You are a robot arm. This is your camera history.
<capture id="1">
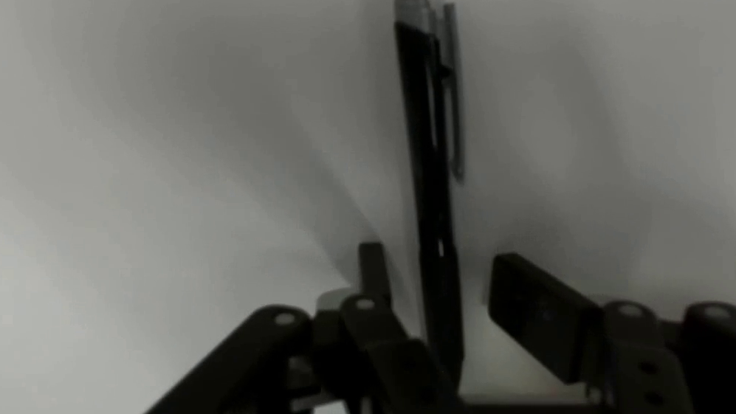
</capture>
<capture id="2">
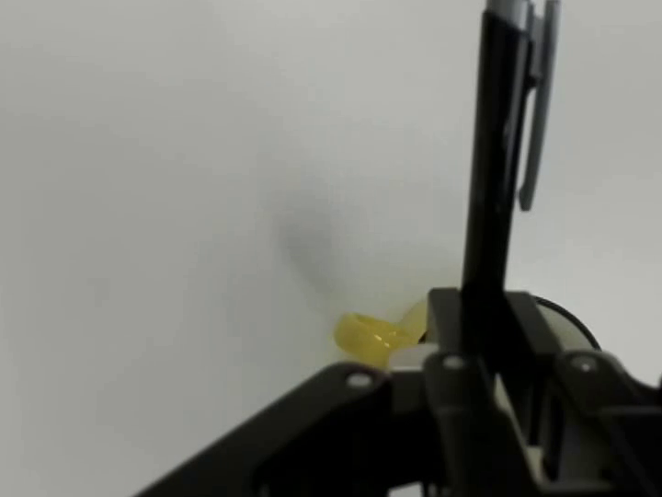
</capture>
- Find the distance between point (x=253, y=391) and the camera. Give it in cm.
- 37.8 centimeters
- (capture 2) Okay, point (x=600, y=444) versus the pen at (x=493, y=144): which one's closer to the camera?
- point (x=600, y=444)
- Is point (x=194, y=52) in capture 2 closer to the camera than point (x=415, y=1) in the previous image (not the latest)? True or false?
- false
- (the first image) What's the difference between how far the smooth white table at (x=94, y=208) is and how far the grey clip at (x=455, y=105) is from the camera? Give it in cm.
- 2.9 centimeters
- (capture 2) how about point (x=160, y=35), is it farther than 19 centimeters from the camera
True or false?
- true
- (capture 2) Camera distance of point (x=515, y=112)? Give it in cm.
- 14.1 centimeters
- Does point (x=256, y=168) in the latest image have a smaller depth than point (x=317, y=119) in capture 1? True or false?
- false
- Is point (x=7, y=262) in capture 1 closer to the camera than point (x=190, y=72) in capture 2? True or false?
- true
